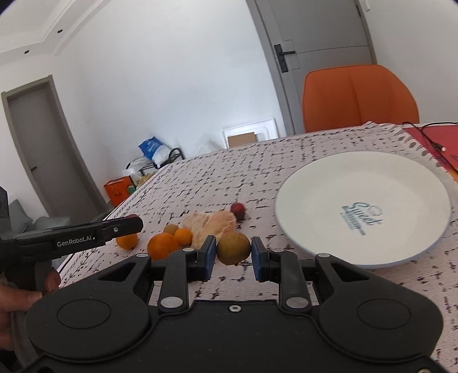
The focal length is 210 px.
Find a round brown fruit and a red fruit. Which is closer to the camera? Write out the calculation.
Round brown fruit: at (234, 246), depth ≈ 12.1 cm
Red fruit: at (237, 209), depth ≈ 28.4 cm
Compare the depths: 12.1 < 28.4
Answer: round brown fruit
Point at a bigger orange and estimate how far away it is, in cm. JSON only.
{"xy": [163, 244], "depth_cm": 24.0}
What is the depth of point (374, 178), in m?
0.245
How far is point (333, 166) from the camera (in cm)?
27.9
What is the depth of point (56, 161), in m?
1.870
